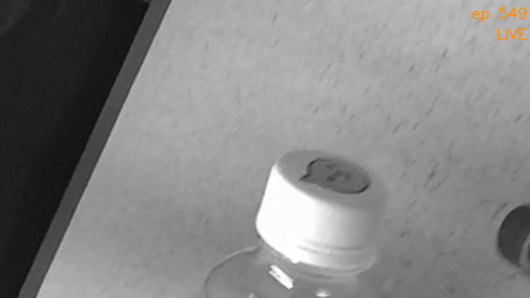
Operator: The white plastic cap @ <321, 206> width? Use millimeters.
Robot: 30 mm
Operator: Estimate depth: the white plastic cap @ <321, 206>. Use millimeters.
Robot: 168 mm
